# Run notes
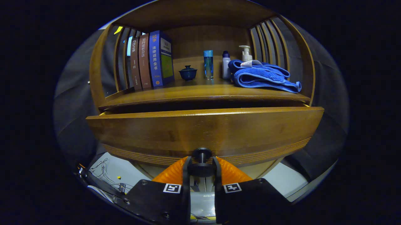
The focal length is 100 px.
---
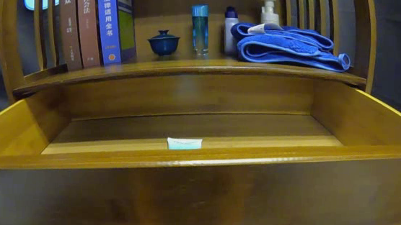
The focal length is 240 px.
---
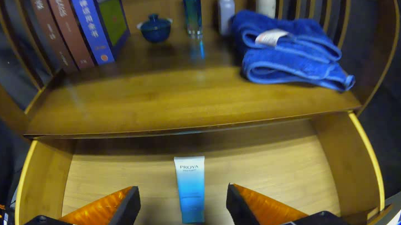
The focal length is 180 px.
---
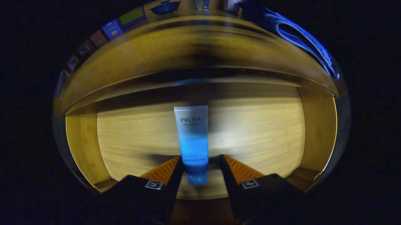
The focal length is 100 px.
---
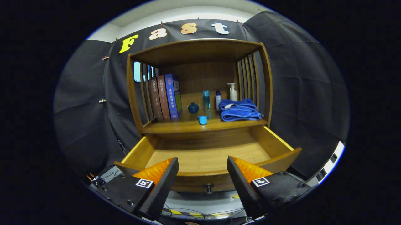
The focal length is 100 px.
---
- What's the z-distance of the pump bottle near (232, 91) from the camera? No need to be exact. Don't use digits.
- Fifty-eight centimetres
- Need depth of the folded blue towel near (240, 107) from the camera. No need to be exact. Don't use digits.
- Forty-three centimetres
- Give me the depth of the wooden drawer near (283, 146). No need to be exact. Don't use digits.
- Twenty-four centimetres
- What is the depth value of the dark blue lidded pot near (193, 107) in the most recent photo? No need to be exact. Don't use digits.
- Fifty-nine centimetres
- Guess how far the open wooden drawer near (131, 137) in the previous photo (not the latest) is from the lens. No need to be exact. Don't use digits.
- Fifteen centimetres
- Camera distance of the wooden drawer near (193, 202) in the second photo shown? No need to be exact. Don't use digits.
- Twelve centimetres
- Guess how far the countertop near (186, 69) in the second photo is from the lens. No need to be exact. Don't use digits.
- Twenty-nine centimetres
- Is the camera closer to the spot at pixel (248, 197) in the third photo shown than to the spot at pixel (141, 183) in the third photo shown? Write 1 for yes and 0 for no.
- 1
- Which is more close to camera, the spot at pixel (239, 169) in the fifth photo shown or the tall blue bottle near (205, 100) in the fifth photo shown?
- The spot at pixel (239, 169) in the fifth photo shown
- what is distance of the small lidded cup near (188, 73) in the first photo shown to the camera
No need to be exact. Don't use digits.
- Thirty-five centimetres
